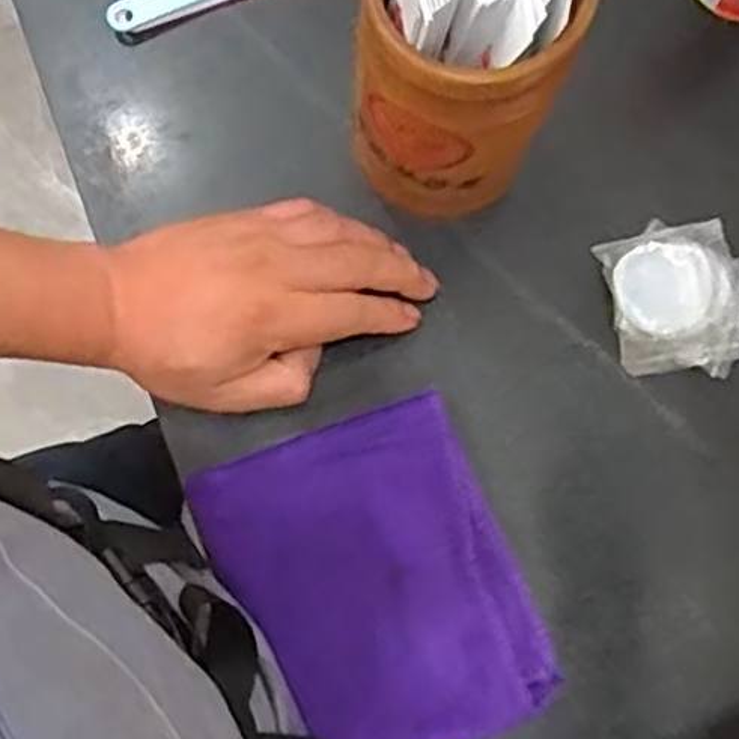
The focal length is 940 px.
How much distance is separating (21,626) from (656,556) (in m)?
0.334

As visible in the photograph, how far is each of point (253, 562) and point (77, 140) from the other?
263mm

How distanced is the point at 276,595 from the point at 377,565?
5.2 centimetres

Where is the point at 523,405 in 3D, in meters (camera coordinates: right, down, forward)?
(0.082, 0.019, 0.510)

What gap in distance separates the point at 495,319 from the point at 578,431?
0.074 m

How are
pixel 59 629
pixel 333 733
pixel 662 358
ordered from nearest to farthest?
pixel 59 629
pixel 333 733
pixel 662 358

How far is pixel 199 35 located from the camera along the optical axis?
1.824 ft

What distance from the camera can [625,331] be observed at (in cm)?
49.8

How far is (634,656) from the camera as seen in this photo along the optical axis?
1.631 ft

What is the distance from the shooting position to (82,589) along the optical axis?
33.6 centimetres

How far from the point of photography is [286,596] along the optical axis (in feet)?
1.518

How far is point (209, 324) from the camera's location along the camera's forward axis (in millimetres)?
460

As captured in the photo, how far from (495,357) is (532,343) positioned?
0.021 m

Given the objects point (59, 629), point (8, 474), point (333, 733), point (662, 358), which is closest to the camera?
point (59, 629)

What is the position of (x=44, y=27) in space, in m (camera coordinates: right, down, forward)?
(-0.192, -0.202, 0.536)

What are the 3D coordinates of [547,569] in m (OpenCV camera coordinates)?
(0.093, 0.105, 0.504)

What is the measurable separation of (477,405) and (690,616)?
0.151 meters

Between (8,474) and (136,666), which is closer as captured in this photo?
(136,666)

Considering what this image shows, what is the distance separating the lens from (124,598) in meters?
0.354

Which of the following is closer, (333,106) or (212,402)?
(212,402)

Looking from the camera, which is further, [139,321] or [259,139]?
[259,139]

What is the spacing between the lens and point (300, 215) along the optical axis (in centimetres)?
48.6

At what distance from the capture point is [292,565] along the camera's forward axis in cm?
46.7
